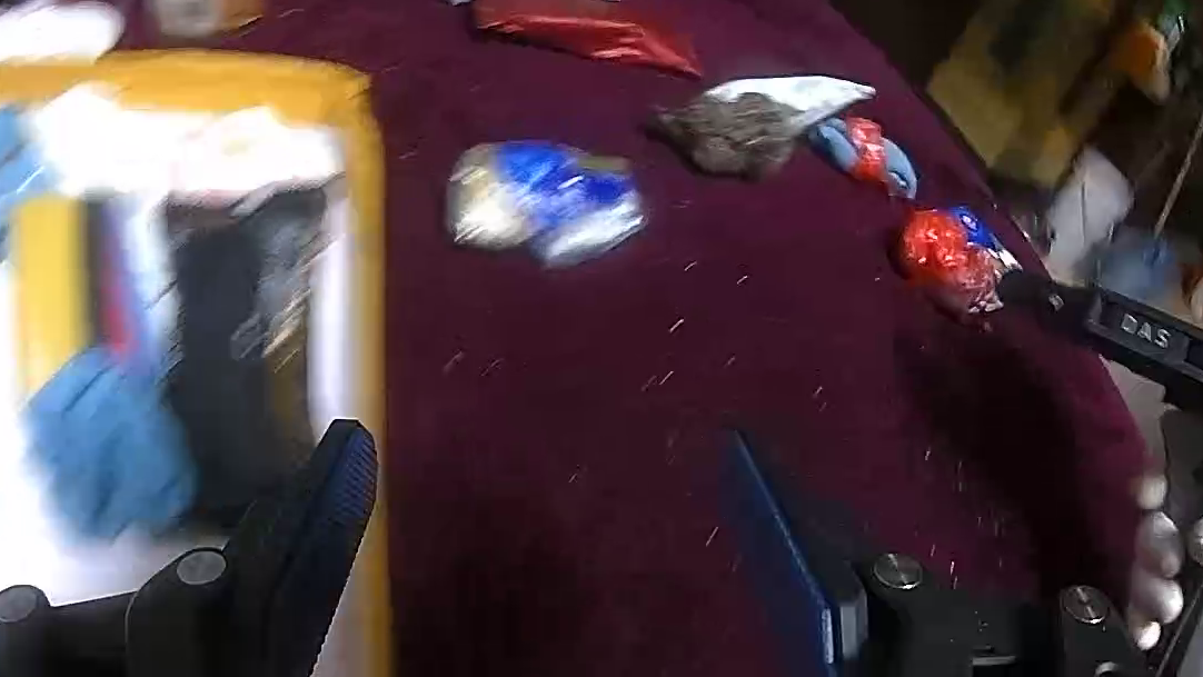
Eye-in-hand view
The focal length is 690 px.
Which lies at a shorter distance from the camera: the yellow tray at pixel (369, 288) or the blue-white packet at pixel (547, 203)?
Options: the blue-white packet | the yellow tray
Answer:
the yellow tray
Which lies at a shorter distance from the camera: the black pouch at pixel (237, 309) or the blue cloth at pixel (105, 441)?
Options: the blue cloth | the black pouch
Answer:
the blue cloth
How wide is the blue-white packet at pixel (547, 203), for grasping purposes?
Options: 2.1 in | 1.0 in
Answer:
2.1 in
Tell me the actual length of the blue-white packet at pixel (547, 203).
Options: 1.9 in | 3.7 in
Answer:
3.7 in
